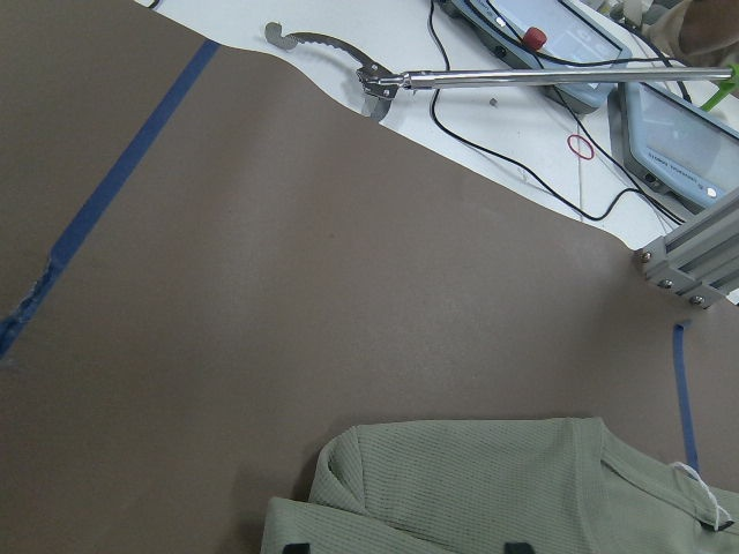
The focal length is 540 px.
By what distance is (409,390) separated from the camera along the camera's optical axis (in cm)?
29.5

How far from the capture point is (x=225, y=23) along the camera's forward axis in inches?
21.20

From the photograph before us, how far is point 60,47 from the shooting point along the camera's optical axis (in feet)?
1.028

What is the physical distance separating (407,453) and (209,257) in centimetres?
14.5

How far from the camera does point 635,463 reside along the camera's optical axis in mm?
333

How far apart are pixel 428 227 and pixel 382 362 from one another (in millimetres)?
110

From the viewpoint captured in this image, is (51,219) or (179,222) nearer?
(51,219)

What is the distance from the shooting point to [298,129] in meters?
0.358

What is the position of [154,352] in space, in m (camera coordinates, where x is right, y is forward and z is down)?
(-0.100, 0.250, 0.034)

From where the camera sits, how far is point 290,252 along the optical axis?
30.8cm

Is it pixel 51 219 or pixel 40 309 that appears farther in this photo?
pixel 51 219

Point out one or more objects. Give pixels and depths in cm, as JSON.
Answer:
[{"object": "cloth", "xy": [462, 495], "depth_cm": 27.5}]

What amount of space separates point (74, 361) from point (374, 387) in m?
0.143

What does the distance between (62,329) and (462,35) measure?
64.9cm

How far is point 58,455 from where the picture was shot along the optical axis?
21.4 centimetres

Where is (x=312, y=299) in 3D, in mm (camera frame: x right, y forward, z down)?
(-32, 298, 11)

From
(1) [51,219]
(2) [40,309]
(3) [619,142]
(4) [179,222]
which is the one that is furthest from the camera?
(3) [619,142]

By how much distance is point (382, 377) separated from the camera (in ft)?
0.958
